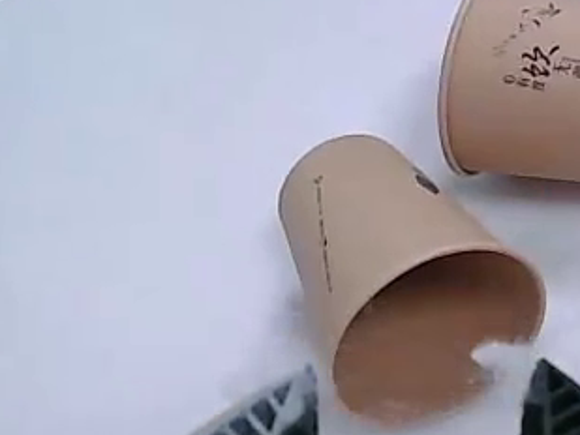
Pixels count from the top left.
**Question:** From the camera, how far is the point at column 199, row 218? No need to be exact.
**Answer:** 39 cm.

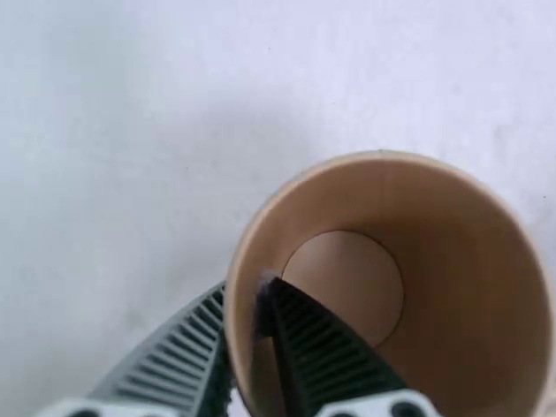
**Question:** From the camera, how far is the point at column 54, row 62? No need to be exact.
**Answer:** 19 cm.

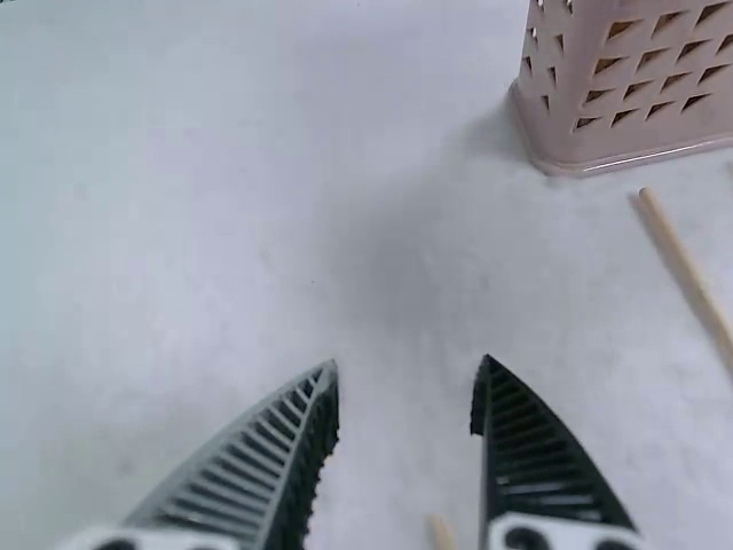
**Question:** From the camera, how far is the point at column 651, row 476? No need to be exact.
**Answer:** 19 cm.

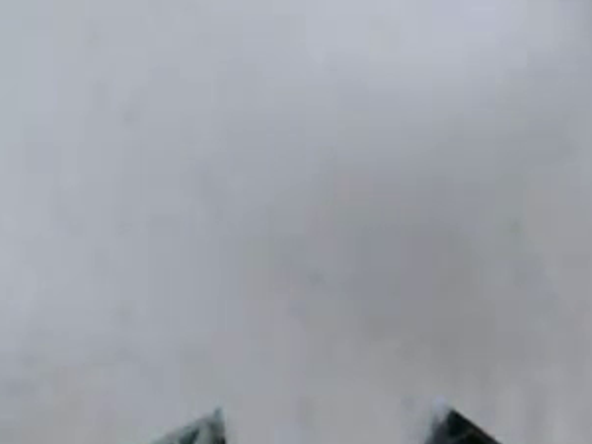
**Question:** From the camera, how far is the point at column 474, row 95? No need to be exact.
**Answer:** 22 cm.

